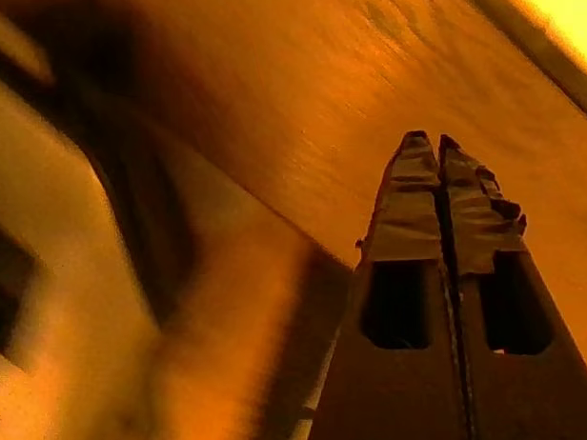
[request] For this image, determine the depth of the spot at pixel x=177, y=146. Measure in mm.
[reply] ~683 mm
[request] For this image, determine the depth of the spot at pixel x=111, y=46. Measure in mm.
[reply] ~655 mm
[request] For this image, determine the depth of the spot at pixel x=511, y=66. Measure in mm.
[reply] ~569 mm
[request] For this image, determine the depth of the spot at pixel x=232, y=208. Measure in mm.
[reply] ~686 mm
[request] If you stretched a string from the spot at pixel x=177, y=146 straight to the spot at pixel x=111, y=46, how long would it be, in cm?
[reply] ~12.1 cm
